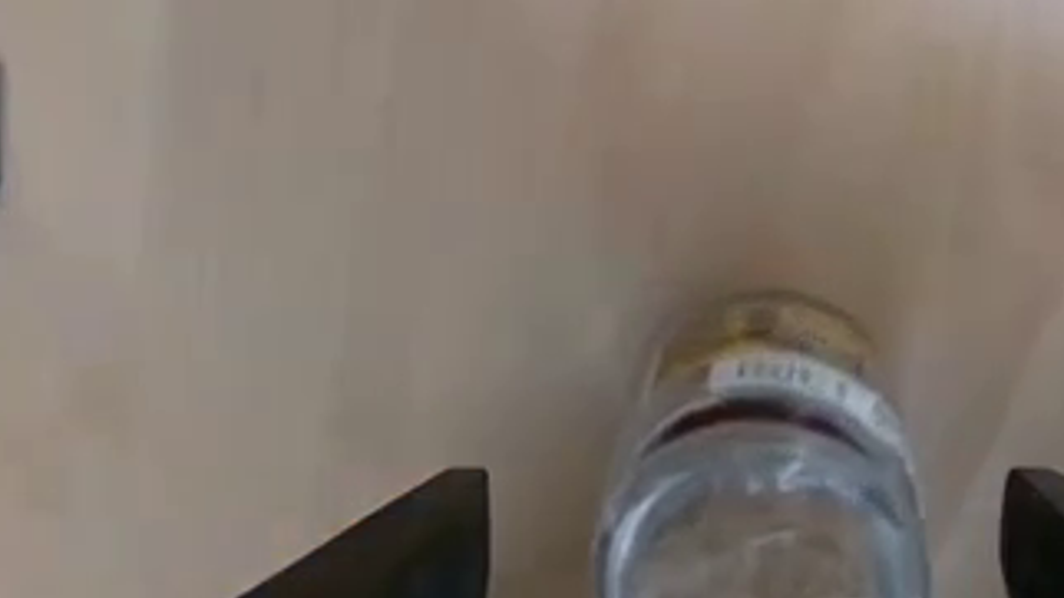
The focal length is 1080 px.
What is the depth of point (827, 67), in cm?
15.0
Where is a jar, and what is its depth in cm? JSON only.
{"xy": [761, 540], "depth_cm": 12.0}
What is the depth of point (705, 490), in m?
0.12
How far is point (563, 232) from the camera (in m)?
0.16
